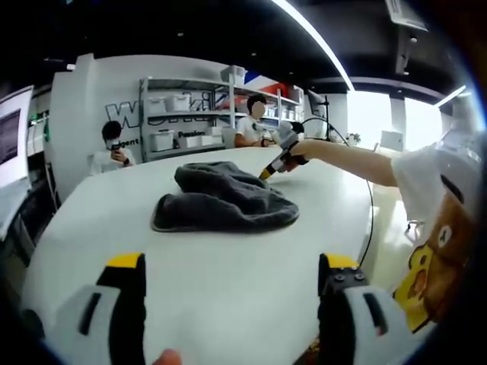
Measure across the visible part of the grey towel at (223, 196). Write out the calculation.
Actual span ~ 26.1 cm
Endpoints: (163, 196), (285, 197)
Span in the image = sqrt((285 - 163)**2 + (197 - 196)**2) = 122 px
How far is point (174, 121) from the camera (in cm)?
265.5
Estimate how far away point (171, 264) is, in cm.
18.7
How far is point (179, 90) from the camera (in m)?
2.500
